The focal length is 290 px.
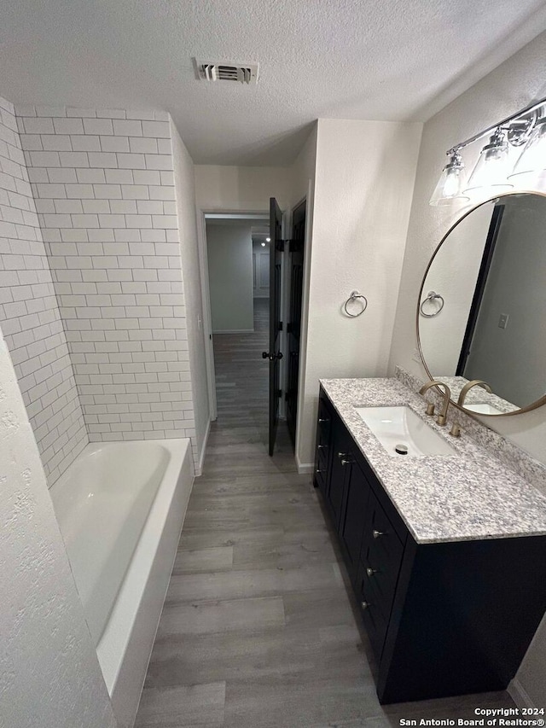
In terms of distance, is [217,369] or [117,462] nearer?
[117,462]

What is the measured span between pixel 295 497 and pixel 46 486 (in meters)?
1.83

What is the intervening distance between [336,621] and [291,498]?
0.80 metres

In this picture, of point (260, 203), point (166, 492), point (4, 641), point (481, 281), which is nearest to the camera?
point (4, 641)

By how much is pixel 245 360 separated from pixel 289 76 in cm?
396

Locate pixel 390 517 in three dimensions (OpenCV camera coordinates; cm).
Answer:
(44, 57, 107)

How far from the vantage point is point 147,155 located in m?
1.65

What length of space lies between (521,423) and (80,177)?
99.1 inches

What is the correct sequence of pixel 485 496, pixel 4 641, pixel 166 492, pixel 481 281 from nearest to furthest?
pixel 4 641
pixel 485 496
pixel 481 281
pixel 166 492

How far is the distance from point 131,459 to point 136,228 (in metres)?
1.58

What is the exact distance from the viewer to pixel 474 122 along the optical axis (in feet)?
4.32

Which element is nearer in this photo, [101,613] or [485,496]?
[485,496]

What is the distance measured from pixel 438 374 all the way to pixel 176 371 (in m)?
1.70

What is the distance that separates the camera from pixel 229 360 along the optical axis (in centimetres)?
500

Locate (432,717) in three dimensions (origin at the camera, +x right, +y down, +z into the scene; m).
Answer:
(0.62, 1.39, 1.13)

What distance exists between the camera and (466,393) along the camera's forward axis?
4.55ft

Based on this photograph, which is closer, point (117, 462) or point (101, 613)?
point (101, 613)

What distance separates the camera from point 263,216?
8.79 ft

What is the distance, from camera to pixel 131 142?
162 cm

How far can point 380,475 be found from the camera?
1132 mm

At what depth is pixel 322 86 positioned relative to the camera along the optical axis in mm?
1335

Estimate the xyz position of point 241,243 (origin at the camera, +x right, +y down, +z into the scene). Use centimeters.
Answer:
(-67, -258, 616)

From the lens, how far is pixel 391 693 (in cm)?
112
